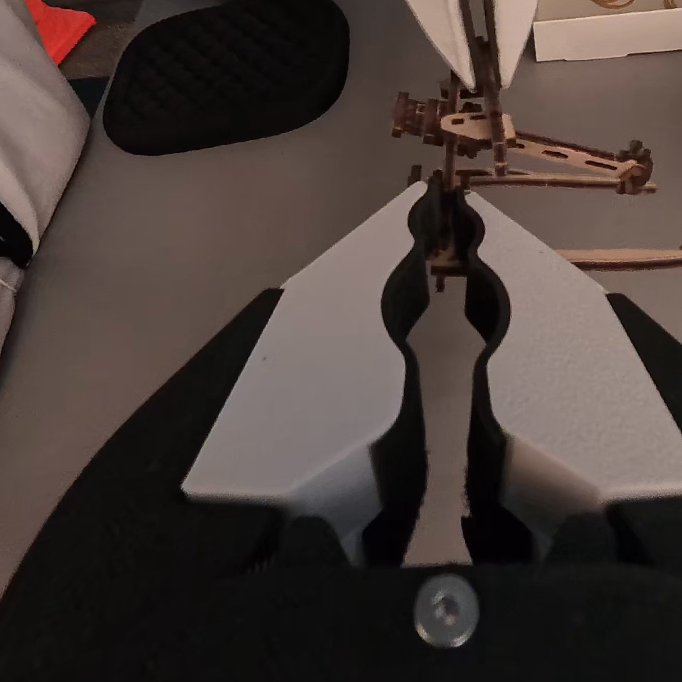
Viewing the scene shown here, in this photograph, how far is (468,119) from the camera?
131 millimetres

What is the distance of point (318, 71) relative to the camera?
0.351 meters

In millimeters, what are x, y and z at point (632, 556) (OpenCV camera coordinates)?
(32, 23, 60)

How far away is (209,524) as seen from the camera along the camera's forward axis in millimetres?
71

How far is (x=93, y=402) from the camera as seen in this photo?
1.174ft

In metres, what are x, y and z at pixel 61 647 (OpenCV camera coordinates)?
(-0.024, 0.027, 0.065)

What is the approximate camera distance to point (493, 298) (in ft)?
0.312

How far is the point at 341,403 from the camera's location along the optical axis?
8.0cm

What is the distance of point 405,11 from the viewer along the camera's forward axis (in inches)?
14.19

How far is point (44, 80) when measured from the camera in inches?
14.68

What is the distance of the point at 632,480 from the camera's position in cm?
6.4

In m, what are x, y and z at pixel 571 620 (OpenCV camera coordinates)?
(0.022, 0.025, 0.052)
